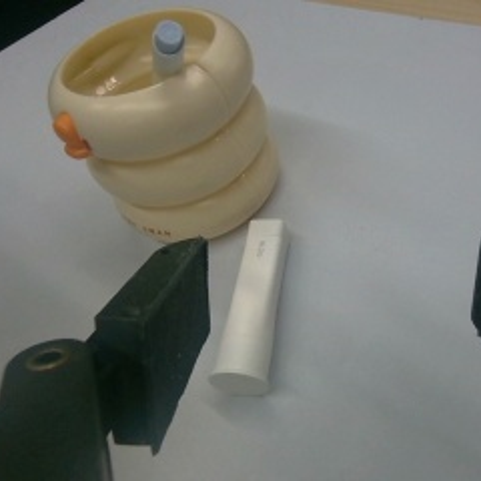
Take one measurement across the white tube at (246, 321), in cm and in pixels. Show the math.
Physical span ≈ 9.0 cm
Opposite edges: (238, 393), (260, 218)
Span in the image = √((260 - 238)² + (393 - 218)²) = 176 px
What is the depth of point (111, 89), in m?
0.24
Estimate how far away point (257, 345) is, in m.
0.19
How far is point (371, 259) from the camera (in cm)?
23.1
